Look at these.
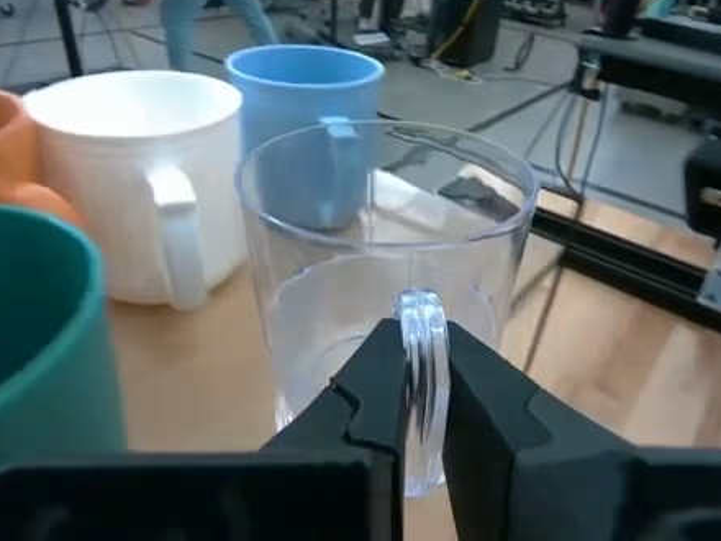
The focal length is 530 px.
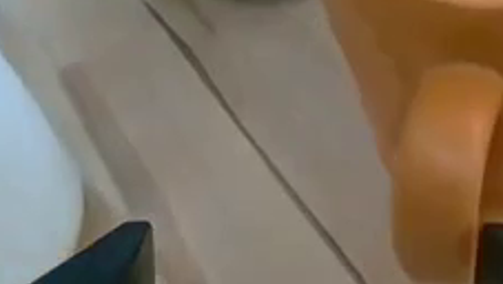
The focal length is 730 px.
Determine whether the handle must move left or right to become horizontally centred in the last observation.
Left

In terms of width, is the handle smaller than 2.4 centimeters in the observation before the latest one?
Yes

